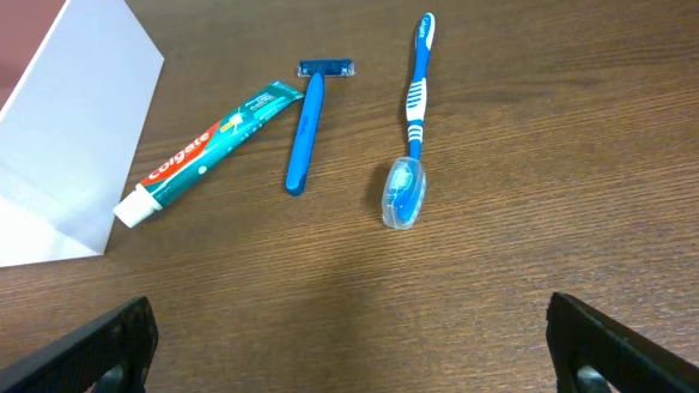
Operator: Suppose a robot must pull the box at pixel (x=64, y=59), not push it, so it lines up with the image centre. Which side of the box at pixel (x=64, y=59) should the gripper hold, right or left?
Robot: Right.
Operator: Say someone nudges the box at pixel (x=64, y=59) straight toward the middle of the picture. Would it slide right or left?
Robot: Right.
